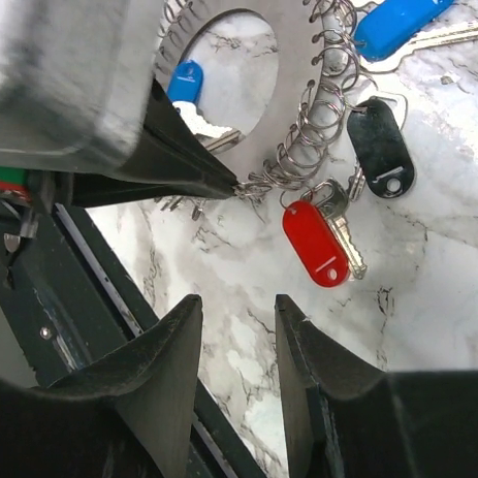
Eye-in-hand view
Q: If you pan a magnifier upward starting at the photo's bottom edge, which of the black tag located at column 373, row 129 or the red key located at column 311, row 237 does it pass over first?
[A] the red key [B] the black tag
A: A
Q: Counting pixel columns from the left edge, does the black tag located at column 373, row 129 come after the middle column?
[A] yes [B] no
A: A
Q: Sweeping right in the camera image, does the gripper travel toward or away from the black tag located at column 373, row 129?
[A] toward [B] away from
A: A
